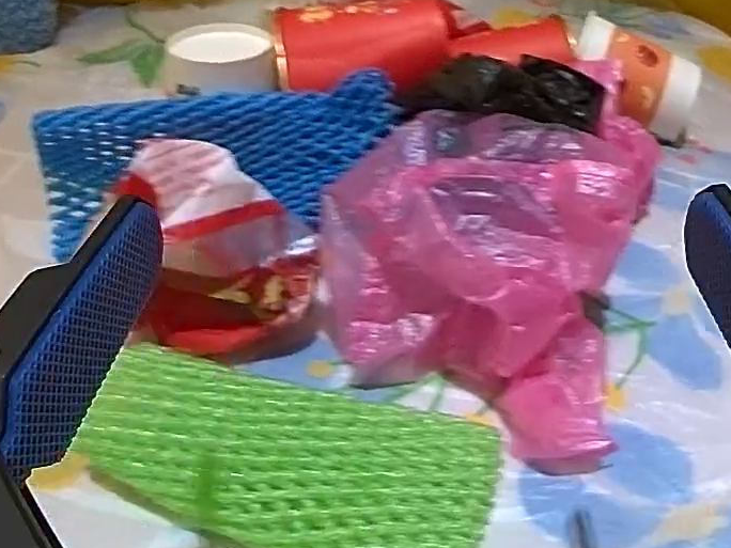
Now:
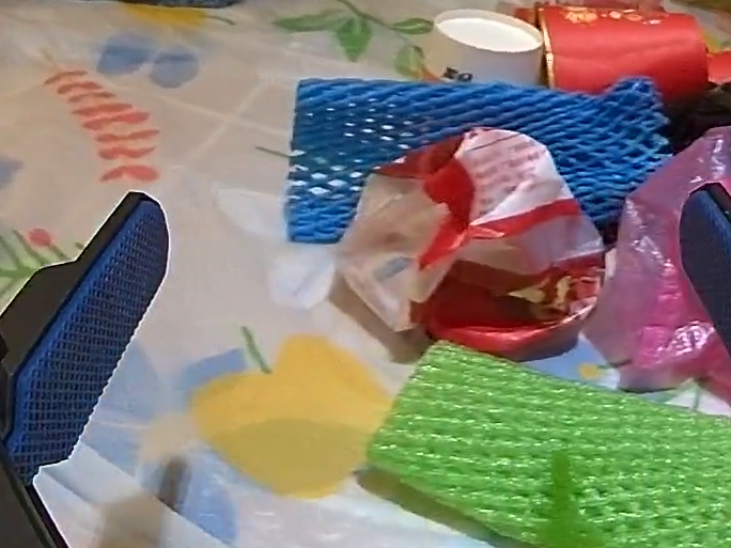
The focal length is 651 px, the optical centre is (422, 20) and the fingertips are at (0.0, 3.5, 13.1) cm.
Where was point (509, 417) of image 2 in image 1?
[185, 412]
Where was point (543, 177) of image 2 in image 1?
[224, 181]
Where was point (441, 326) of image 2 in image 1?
[170, 330]
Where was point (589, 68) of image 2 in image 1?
[322, 67]
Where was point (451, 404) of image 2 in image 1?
[134, 400]
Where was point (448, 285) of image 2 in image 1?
[161, 291]
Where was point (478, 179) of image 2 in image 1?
[156, 189]
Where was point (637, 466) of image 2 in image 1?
[312, 463]
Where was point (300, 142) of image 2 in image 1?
[51, 170]
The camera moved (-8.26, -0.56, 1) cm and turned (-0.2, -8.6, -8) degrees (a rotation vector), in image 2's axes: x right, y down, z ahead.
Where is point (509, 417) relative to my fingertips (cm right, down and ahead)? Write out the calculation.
In image 1: (185, 412)
Lens distortion: too large to triangulate
Depth: about 15.1 cm
Right of the camera: about 2.3 cm
Down from the camera: about 10.7 cm
Offset = (right, down, depth) - fingertips = (2.3, 10.7, 15.1) - (0.0, 3.5, 13.1) = (2.3, 7.2, 2.0) cm
Between the fingers? no
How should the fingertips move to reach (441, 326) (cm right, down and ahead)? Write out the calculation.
In image 1: (170, 330)
Lens distortion: too large to triangulate
Depth: about 20.8 cm
Right of the camera: about 0.7 cm
Down from the camera: about 10.6 cm
Offset = (right, down, depth) - fingertips = (0.7, 10.6, 20.8) - (0.0, 3.5, 13.1) = (0.7, 7.1, 7.7) cm
Between the fingers? no
